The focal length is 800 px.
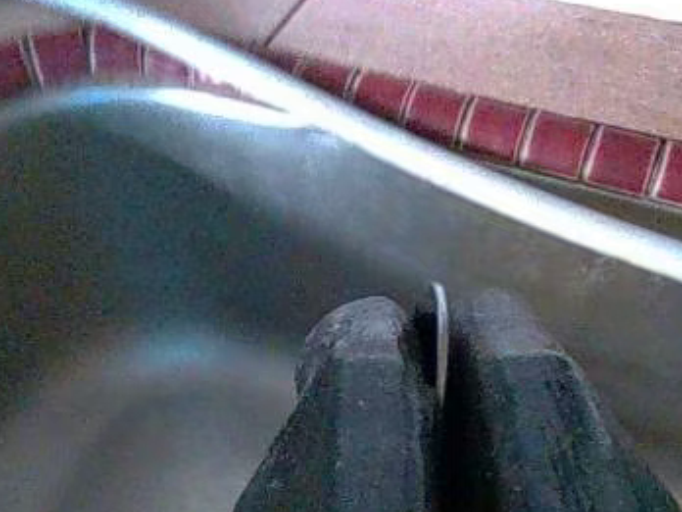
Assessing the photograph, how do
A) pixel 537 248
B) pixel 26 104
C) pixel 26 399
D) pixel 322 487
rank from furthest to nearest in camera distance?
pixel 26 399 > pixel 26 104 > pixel 537 248 > pixel 322 487

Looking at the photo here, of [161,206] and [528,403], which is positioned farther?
[161,206]

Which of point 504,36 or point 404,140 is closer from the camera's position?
point 404,140

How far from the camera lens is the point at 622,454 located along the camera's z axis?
0.065m

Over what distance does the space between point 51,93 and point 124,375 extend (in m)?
0.125

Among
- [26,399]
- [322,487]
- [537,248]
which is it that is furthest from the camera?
[26,399]

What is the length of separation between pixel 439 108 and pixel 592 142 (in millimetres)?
46

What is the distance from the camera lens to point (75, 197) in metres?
0.271

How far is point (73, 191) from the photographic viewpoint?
0.270 m

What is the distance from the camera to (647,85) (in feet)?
0.783

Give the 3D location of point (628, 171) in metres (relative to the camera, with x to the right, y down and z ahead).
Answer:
(0.080, -0.023, 0.217)

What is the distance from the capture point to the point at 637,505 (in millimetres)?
60

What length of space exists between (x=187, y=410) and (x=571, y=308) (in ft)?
0.572

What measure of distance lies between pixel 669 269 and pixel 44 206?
201 millimetres

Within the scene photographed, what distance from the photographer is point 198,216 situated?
0.272 meters

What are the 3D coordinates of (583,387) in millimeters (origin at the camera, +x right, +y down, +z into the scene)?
(22, 12, 70)

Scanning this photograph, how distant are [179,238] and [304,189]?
0.204 feet

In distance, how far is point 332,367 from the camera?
74mm

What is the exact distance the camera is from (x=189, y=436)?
32.8cm

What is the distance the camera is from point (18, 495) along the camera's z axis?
309 mm

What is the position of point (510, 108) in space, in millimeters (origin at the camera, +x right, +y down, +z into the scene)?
(50, -44, 234)

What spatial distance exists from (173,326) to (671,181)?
19.7cm

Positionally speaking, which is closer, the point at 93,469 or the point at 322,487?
the point at 322,487
